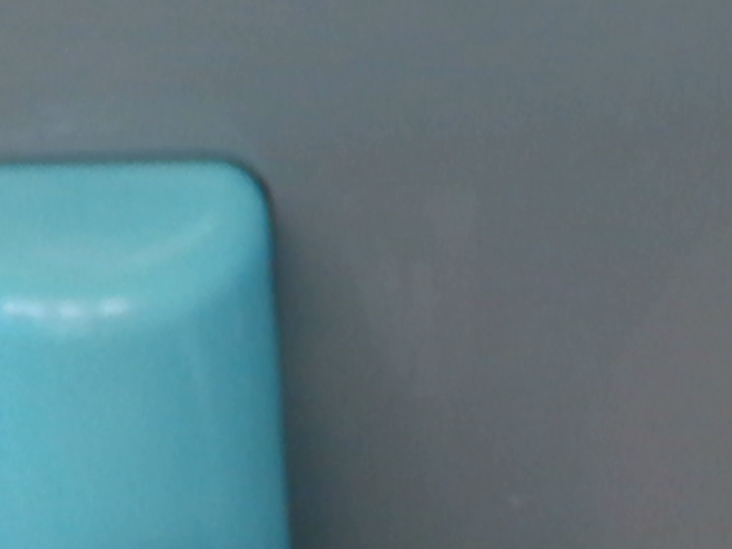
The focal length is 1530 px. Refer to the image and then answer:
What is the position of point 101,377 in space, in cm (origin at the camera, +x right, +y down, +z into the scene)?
(-1.4, 0.5, 8.1)

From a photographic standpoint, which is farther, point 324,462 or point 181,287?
point 324,462

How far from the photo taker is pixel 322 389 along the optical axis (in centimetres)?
10.0

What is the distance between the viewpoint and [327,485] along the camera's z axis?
4.15 inches

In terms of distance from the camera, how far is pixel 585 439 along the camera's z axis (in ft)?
0.338

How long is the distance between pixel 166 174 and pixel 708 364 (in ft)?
0.121

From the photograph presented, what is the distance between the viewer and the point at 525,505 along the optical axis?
0.107 metres

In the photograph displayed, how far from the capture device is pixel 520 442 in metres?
0.103

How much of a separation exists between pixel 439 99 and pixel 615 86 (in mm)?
10

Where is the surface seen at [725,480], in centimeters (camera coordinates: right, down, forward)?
(2.5, 1.4, 10.5)

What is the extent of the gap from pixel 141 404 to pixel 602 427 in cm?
3.5

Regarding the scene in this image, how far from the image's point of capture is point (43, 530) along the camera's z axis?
85 mm

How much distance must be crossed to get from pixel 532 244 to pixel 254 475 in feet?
0.073

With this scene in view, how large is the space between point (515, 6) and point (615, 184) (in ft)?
0.043

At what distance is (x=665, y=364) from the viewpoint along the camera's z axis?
0.326 ft

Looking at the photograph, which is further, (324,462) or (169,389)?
(324,462)

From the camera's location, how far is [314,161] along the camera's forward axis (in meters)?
0.091

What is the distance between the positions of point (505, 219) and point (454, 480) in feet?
0.071

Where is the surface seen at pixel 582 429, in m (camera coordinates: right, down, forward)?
(0.015, 0.010, 0.102)

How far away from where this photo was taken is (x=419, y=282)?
0.314 feet
